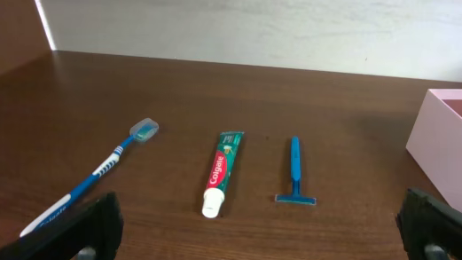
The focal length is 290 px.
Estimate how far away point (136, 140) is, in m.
0.39
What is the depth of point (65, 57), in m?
0.62
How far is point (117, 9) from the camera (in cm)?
59.7
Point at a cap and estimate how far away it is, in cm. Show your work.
Position in the image: (214, 196)
Endpoints: (211, 218), (215, 188)
Size in the image = √((215 - 211)² + (218 - 188)²) = 30 px
Real size ≈ 2.8 cm
Distance = focal length · real size / size in the image = 290 · 2.8 / 30 = 27.1 cm
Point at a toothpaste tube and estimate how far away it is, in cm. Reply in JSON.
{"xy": [230, 138], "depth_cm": 37.8}
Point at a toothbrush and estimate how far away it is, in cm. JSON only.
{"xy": [144, 129], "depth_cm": 39.1}
